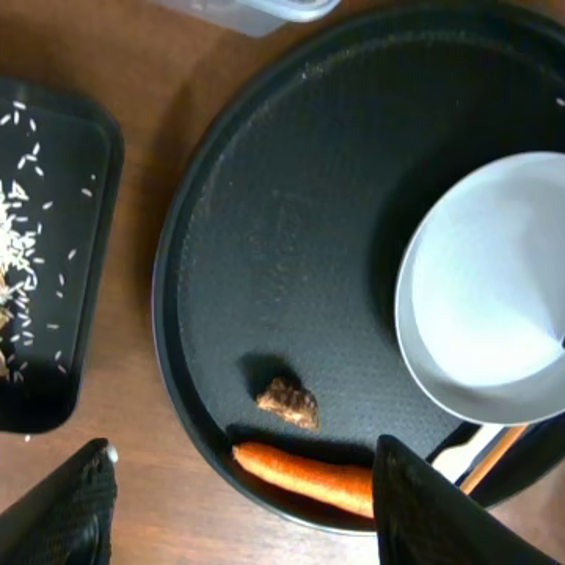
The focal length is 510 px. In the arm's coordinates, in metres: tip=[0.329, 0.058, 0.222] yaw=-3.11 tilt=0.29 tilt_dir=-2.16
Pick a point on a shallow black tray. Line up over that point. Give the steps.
Shallow black tray: at (437, 87)
Going straight down, the gripper lands at: (183, 257)
Gap right in the image ≈ 0.157 m
Gap up in the image ≈ 0.105 m
Image right, in the arm's axes = (cos(yaw), sin(yaw)) = (cos(-3.11), sin(-3.11)) = (-1.000, -0.032)
Image up, in the arm's axes = (-sin(yaw), cos(yaw)) = (0.032, -1.000)
Move = gap right × image right + gap up × image up = 0.157 × (-1.000, -0.032) + 0.105 × (0.032, -1.000) = (-0.154, -0.110) m
Target = tip + move = (0.329, 0.058) + (-0.154, -0.110) = (0.175, -0.052) m
Length of the move = √((-0.154)² + (-0.110)²) = 0.189 m
Lined up before moving (within 0.02 m)? 0.189 ≥ 0.02, so no
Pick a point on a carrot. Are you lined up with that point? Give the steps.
Carrot: at (335, 485)
Going straight down, the gripper lands at: (183, 257)
Gap right in the image ≈ 0.099 m
Gap up in the image ≈ -0.157 m
Image right, in the arm's axes = (cos(yaw), sin(yaw)) = (cos(-3.11), sin(-3.11)) = (-1.000, -0.032)
Image up, in the arm's axes = (-sin(yaw), cos(yaw)) = (0.032, -1.000)
Move = gap right × image right + gap up × image up = 0.099 × (-1.000, -0.032) + (-0.157) × (0.032, -1.000) = (-0.104, 0.154) m
Target = tip + move = (0.329, 0.058) + (-0.104, 0.154) = (0.225, 0.212) m
Length of the move = √((-0.104)² + 0.154²) = 0.186 m
Lined up (within 0.02 m)? 0.186 ≥ 0.02, so no
